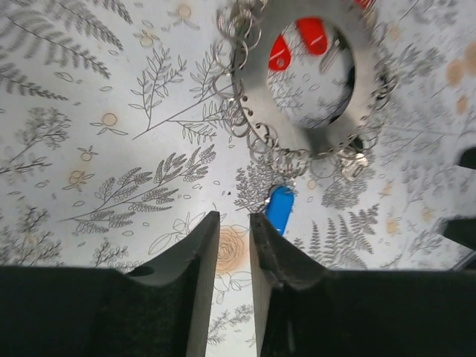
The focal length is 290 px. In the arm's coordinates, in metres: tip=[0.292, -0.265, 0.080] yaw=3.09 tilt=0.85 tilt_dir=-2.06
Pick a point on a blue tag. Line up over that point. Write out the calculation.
Blue tag: at (281, 200)
Spot straight below the gripper: (191, 196)
Error right in the picture ~ 0.075 m
Error up in the picture ~ -0.008 m
Picture right, in the arm's axes = (cos(yaw), sin(yaw)) = (cos(3.09), sin(3.09)) = (-0.999, 0.052)
Picture up, in the arm's axes = (-sin(yaw), cos(yaw)) = (-0.052, -0.999)
Move = error right * picture right + error up * picture up = 0.075 * (-0.999, 0.052) + (-0.008) * (-0.052, -0.999) = (-0.075, 0.012) m
Goal = tip + move = (0.292, -0.265) + (-0.075, 0.012) = (0.217, -0.253) m
Length of the move = sqrt((-0.075)**2 + 0.012**2) = 0.076 m
Lined up to begin with (within 0.02 m)? 0.076 >= 0.02, so no
